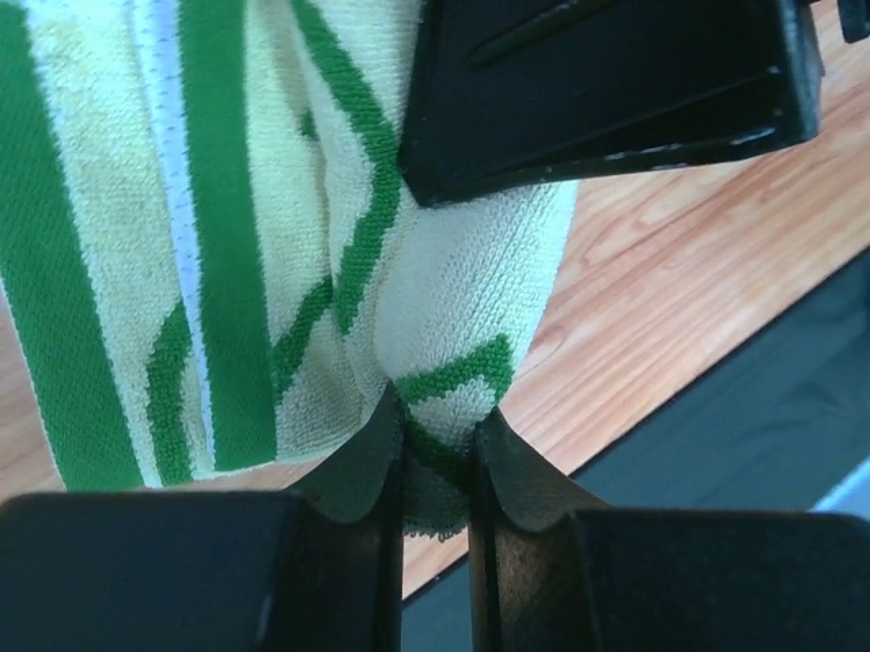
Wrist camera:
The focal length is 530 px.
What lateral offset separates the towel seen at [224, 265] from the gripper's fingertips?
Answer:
Best guess: 0.051 m left.
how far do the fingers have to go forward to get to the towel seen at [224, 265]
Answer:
Approx. 0.011 m.
